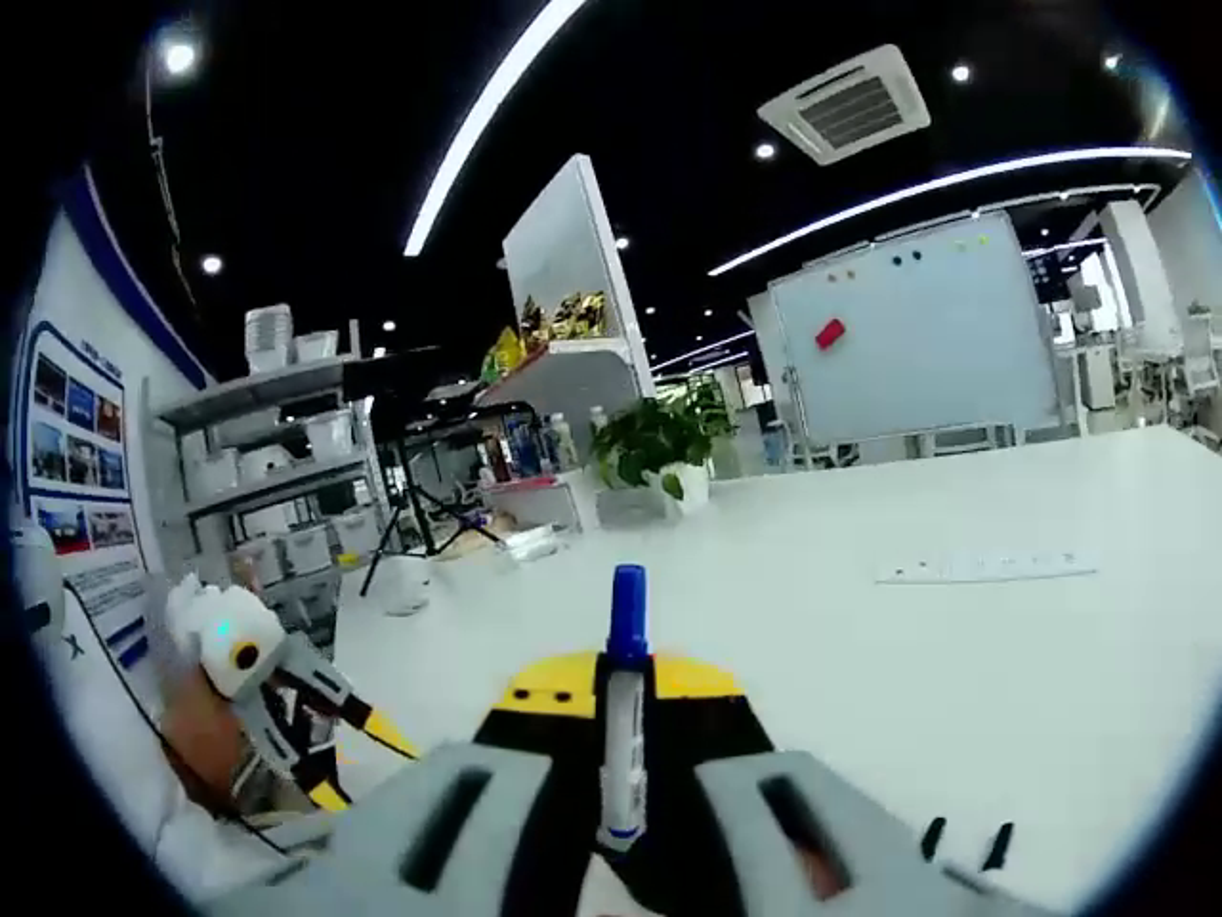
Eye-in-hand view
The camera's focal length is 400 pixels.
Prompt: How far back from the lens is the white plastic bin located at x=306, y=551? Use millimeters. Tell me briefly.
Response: About 1581 mm.

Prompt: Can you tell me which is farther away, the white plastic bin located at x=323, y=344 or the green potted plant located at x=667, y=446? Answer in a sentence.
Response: The white plastic bin sits farther back.

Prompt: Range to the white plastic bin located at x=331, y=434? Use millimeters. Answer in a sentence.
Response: That's 1746 mm.

